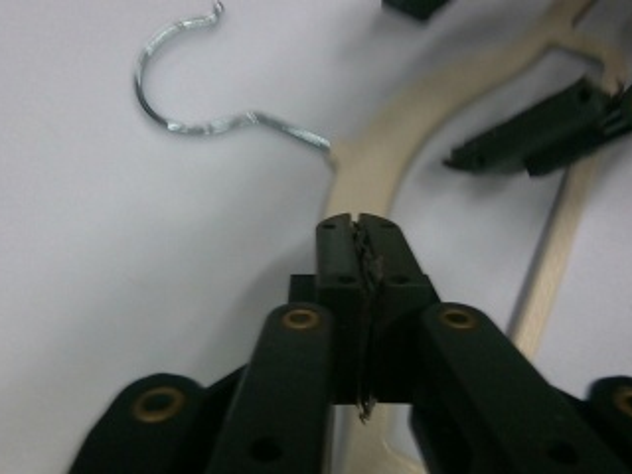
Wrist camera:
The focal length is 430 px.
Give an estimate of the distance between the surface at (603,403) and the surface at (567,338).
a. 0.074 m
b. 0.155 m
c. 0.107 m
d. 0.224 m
a. 0.074 m
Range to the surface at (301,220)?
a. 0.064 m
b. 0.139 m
b. 0.139 m
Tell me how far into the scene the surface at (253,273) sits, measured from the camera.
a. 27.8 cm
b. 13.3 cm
b. 13.3 cm
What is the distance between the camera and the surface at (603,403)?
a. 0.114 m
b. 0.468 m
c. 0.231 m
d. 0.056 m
d. 0.056 m
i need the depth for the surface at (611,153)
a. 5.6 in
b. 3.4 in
a. 5.6 in
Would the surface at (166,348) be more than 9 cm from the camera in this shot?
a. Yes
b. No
a. Yes
